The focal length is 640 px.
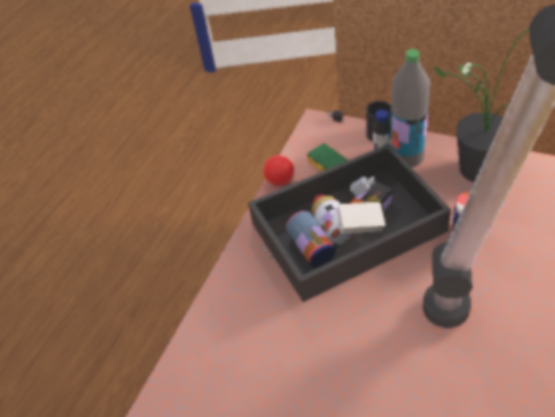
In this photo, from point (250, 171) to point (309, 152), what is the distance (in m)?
1.252

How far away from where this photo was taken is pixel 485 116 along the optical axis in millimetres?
1448

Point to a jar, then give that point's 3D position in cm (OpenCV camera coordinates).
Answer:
(328, 219), at (11.5, 2.5, 142.6)

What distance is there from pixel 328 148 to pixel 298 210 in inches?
7.98

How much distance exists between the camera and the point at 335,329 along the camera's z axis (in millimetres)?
1307

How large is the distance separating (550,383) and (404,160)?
610mm

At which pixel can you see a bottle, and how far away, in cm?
[411,110], 146.7 cm

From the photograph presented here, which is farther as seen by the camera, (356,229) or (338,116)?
(338,116)

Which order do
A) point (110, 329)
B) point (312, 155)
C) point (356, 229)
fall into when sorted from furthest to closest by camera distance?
1. point (110, 329)
2. point (312, 155)
3. point (356, 229)

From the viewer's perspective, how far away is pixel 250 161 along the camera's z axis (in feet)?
9.575

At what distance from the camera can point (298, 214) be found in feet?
4.725

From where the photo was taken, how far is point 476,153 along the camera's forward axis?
1451 millimetres

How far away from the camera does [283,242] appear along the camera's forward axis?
1.477m

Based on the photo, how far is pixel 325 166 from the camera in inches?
62.88

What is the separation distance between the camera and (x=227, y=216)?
2705 millimetres

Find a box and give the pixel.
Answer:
[361,218]

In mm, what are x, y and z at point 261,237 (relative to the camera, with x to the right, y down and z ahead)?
(-35, 67, 1493)

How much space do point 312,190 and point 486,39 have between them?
68.4cm

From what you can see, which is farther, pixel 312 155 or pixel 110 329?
pixel 110 329

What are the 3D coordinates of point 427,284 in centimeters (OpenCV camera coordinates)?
(32.2, 16.3, 135.5)
